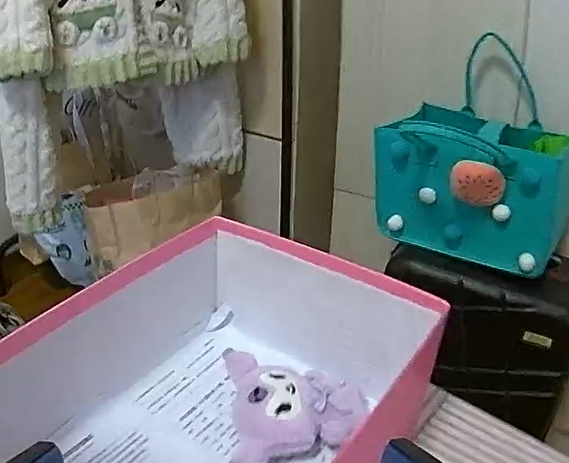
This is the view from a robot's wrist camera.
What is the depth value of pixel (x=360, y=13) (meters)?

1.072 meters

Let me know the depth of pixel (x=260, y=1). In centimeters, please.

126.7 centimeters

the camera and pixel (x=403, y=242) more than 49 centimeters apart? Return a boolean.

true

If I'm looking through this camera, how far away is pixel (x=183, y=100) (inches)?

53.8 inches

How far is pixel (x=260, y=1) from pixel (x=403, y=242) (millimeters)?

653 millimeters

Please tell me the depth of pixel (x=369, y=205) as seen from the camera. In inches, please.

48.0 inches

